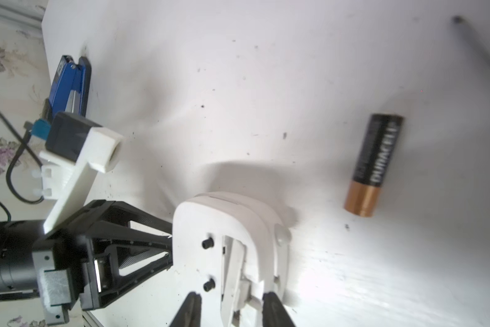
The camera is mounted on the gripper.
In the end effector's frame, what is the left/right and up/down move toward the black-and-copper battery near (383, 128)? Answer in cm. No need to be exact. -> Right: 7 cm, up: 7 cm
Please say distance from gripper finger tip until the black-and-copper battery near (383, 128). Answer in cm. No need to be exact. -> About 10 cm
